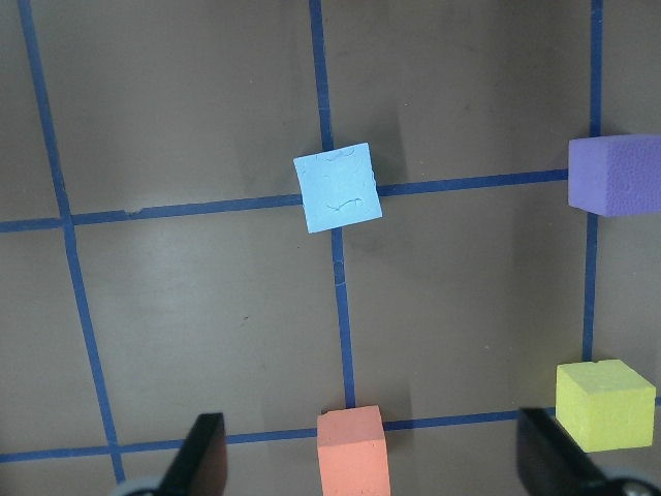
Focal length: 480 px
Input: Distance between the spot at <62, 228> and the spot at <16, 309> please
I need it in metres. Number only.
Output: 0.10
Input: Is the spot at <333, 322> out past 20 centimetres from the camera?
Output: Yes
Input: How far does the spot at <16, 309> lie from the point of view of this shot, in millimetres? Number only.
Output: 457
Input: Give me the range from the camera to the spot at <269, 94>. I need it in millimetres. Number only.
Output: 416
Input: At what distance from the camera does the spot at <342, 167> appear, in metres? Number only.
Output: 0.37
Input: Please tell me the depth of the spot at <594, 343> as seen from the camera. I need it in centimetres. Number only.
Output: 47
